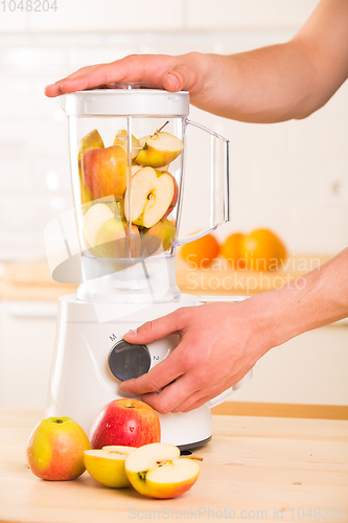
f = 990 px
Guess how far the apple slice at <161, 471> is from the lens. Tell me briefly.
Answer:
About 88.4 cm from the camera.
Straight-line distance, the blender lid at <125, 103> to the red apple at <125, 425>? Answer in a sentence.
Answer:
I get 31.6 cm.
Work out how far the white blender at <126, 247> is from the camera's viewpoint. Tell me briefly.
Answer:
Somewhere near 102.6 cm.
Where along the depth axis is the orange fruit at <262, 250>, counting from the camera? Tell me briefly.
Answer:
Somewhere near 188.7 cm.
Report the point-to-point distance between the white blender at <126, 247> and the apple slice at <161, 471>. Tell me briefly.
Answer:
Looks like 24.9 cm.
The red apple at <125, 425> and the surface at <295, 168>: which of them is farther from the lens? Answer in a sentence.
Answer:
The surface at <295, 168> is further away.
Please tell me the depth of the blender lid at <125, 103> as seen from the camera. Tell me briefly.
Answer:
About 98.7 cm from the camera.
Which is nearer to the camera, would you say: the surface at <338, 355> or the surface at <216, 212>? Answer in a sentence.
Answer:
It's the surface at <216, 212>.
